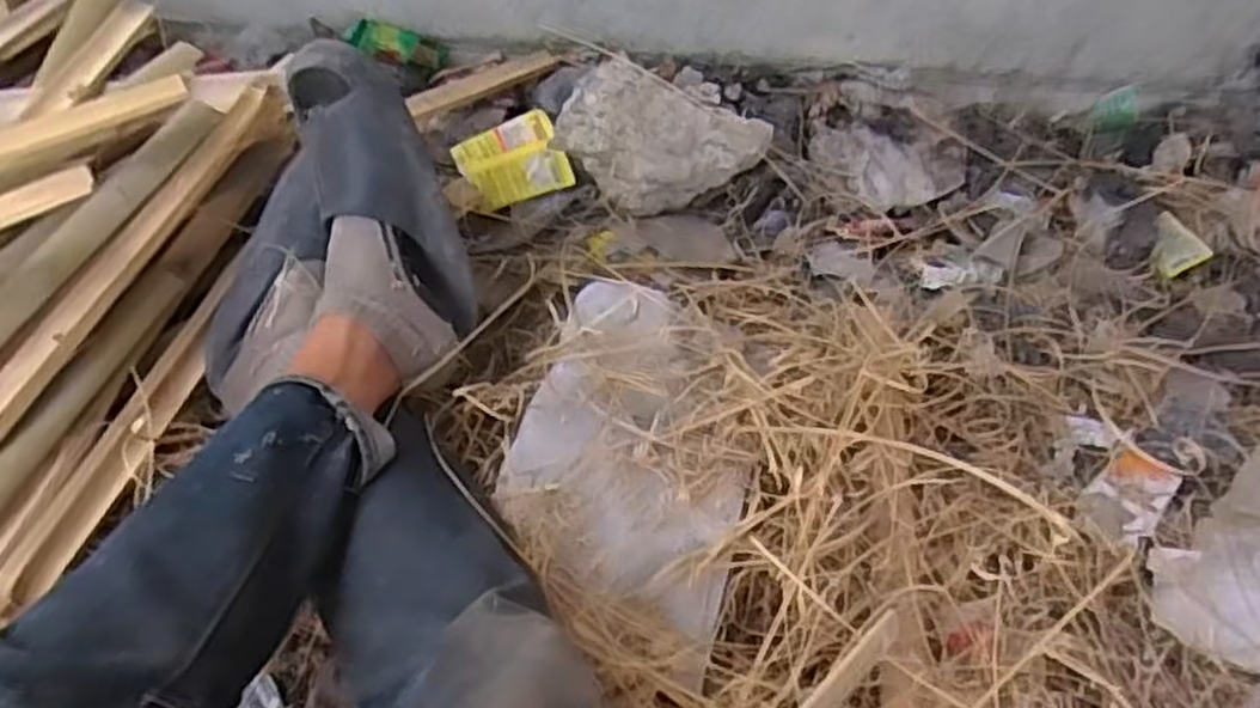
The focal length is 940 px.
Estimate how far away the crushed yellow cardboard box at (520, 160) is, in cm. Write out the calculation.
Endpoints: (458, 171), (553, 128)
True size ~ 12.4 cm
Apparent size = sqrt((553 - 458)**2 + (171 - 128)**2) = 104 px
Distance = focal length * true size / apparent size = 940 * 12.4 / 104 = 112.1 cm
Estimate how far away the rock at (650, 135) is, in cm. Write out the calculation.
Endpoints: (574, 87), (753, 167)
True size ~ 23.1 cm
Apparent size = sqrt((753 - 574)**2 + (167 - 87)**2) = 196 px
Distance = focal length * true size / apparent size = 940 * 23.1 / 196 = 110.8 cm
